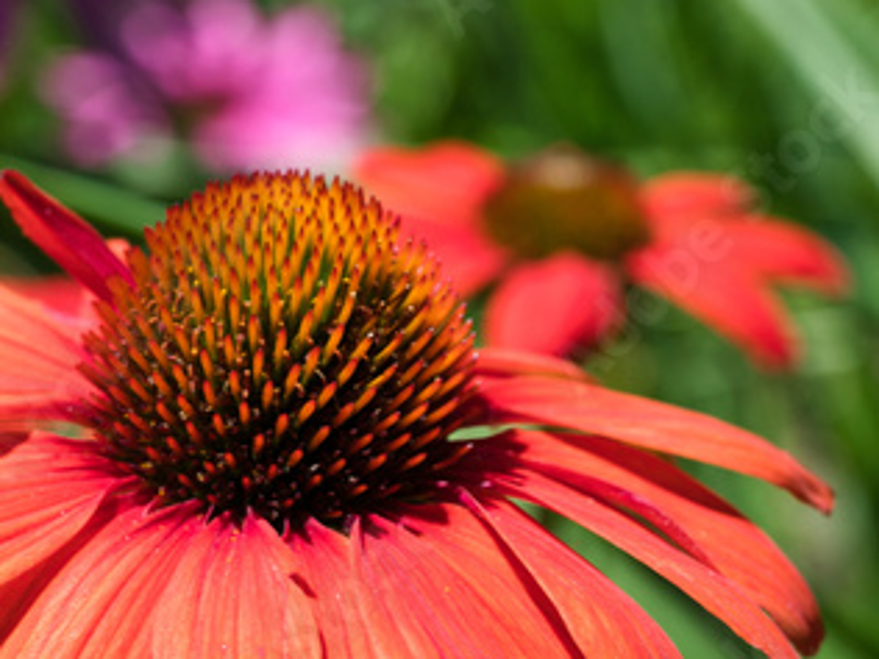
Question: gripper aperture needed for the spiky flower center near <282, 357>?
Answer: 33 mm

